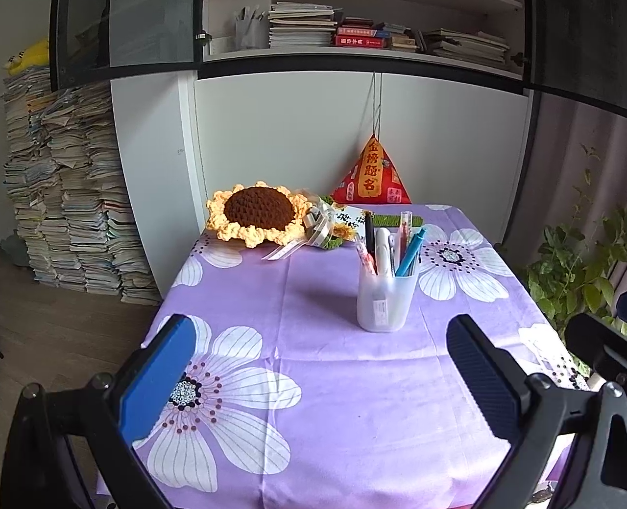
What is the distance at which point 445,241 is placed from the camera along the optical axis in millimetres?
549

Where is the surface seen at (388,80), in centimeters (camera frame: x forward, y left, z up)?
(69.2, -19.9, 46.8)

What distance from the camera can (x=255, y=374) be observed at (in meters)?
0.320

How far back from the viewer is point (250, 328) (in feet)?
1.248

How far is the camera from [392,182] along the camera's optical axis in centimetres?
71.1

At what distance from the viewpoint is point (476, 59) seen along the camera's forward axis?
28.78 inches

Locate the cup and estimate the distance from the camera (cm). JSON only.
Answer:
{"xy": [385, 306], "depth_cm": 34.7}

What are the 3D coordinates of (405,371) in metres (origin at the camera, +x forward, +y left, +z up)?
(0.320, -0.106, -0.138)

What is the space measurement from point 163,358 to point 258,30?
864 mm

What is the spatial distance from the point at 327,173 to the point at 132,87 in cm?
62.9

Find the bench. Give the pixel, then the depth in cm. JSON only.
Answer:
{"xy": [324, 426], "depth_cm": 26.8}

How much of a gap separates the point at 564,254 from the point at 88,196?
150.1 centimetres

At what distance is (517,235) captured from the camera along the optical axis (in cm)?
95.7

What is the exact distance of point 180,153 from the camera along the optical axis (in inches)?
28.98

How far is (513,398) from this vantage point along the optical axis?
0.061 meters

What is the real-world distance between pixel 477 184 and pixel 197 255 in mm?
863

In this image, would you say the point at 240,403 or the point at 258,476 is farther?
the point at 240,403

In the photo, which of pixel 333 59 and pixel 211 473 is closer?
pixel 211 473

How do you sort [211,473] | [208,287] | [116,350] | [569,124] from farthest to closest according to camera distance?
[116,350] > [569,124] > [208,287] > [211,473]
